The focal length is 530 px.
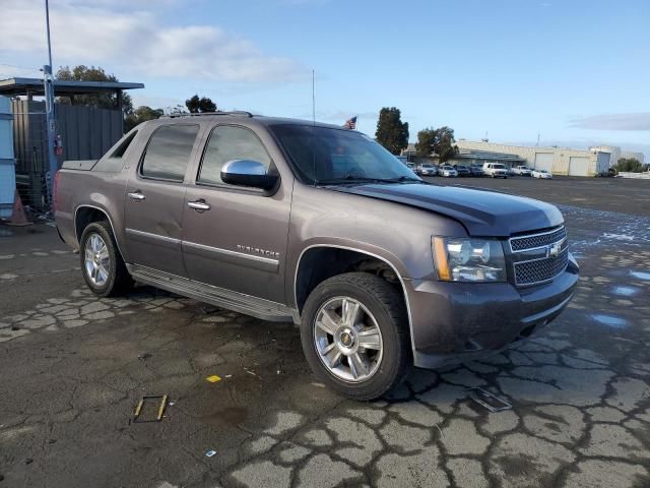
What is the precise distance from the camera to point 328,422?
10.4ft

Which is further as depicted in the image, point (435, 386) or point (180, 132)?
point (180, 132)

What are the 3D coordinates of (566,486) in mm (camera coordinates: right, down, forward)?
(1185, 1190, 2617)

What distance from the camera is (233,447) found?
113 inches

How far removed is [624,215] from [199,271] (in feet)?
52.3

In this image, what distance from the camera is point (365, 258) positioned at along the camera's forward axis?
357 cm

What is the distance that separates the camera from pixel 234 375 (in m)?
3.78

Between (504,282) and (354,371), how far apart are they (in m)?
1.09

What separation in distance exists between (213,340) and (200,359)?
413 mm

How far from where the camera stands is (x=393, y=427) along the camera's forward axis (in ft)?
10.3

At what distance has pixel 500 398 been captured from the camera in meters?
3.55

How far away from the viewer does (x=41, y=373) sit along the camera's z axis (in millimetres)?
3713

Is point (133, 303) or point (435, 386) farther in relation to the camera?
point (133, 303)

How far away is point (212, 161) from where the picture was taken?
4.33m

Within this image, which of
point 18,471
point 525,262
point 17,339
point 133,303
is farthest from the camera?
point 133,303

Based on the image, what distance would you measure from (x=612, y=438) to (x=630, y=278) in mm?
4734

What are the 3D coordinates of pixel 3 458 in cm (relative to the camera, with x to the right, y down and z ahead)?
(-164, 109, 272)

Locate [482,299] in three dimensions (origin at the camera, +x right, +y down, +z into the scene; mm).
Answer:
(904, 317, 3051)

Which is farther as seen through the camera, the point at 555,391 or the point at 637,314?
the point at 637,314

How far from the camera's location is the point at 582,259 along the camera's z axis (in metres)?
8.30

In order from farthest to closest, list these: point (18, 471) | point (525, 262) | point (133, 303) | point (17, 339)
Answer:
point (133, 303)
point (17, 339)
point (525, 262)
point (18, 471)

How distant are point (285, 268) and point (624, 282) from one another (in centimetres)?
517

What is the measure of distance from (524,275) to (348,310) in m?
1.12
